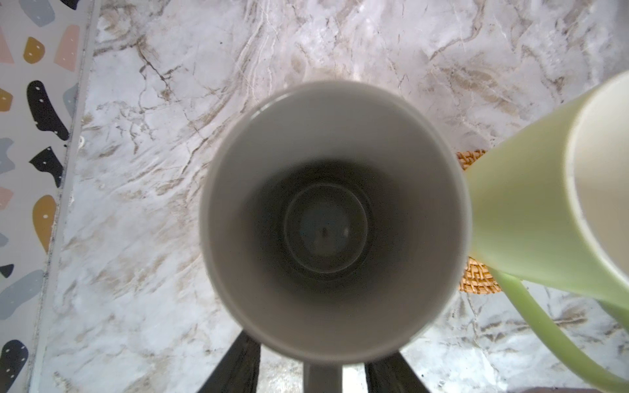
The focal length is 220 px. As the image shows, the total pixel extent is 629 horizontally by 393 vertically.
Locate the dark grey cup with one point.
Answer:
[327, 218]

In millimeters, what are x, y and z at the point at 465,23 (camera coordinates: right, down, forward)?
(142, -157, 202)

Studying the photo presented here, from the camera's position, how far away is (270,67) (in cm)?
20.7

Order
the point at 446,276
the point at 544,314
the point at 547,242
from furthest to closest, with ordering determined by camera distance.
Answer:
the point at 544,314
the point at 547,242
the point at 446,276

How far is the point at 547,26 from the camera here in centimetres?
19.7

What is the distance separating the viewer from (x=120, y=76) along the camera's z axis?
8.48 inches

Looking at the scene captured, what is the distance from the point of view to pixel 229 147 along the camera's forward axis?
71mm

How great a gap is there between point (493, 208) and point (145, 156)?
0.265m

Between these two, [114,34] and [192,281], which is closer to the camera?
[192,281]

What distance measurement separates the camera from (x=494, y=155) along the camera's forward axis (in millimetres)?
116

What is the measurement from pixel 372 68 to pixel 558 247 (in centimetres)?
18.2

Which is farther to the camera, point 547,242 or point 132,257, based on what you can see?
point 132,257

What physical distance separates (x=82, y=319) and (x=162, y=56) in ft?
0.771

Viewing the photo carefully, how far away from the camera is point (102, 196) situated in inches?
7.96

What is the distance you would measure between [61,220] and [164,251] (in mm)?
108

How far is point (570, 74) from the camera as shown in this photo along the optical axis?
0.626ft

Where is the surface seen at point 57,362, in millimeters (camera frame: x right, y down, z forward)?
(-216, 123, 188)

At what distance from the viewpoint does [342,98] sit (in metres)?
0.075
